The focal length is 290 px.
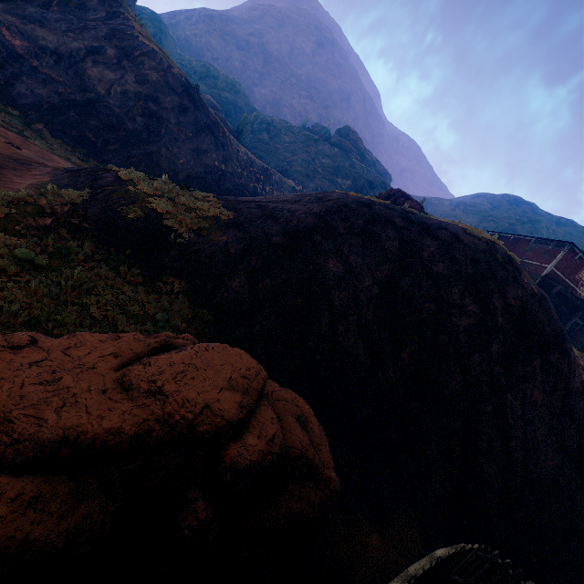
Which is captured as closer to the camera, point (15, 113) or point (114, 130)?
point (15, 113)

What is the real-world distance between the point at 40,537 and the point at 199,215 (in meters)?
11.8

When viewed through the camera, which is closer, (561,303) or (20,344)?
(20,344)

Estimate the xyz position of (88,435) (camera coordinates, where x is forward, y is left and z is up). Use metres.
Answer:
(2.42, 1.68, -1.19)

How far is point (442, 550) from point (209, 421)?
16.7ft

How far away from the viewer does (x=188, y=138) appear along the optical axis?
25.5 metres

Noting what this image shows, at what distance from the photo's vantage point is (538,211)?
208ft

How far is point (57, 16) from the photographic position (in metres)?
21.6

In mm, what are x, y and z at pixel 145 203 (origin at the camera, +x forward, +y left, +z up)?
(10695, 5364, 3225)

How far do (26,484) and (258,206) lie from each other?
1460cm

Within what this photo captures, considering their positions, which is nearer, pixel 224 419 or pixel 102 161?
pixel 224 419

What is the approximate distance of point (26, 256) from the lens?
648 cm

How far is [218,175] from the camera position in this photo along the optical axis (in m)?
27.0

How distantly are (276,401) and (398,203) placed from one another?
18.5 m

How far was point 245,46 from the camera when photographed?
259 feet

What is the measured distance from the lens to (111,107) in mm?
20875

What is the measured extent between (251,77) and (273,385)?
306 ft

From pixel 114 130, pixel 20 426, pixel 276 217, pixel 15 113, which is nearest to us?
pixel 20 426

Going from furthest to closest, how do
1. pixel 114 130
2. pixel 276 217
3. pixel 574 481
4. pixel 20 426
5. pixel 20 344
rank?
pixel 114 130, pixel 276 217, pixel 574 481, pixel 20 344, pixel 20 426

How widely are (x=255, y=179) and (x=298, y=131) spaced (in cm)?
2743

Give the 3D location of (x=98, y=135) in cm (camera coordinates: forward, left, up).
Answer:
(1995, 1325, 1069)

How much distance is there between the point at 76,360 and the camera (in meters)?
2.96

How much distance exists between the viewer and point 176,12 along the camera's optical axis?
76312mm
